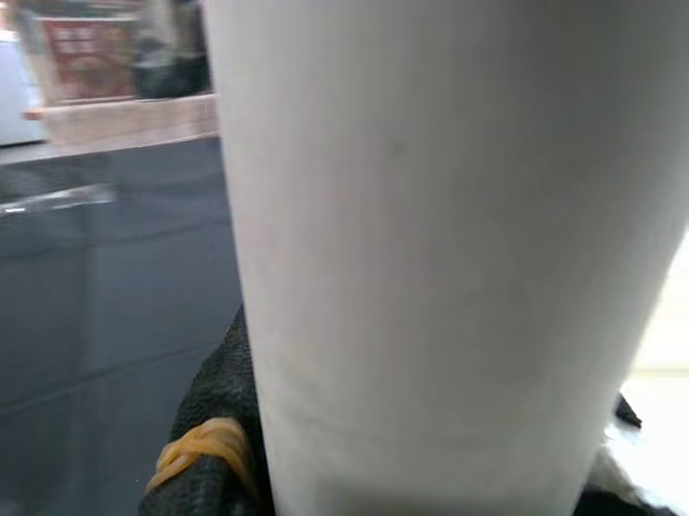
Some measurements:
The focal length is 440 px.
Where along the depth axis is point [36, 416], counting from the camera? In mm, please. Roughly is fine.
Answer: Around 281 millimetres.
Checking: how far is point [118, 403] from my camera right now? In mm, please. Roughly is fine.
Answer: Around 287 millimetres.
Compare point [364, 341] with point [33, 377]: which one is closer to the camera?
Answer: Point [364, 341].
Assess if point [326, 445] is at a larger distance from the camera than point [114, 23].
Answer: No.
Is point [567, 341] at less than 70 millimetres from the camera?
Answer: Yes.
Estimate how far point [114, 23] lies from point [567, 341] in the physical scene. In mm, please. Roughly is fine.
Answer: Around 1297 millimetres.
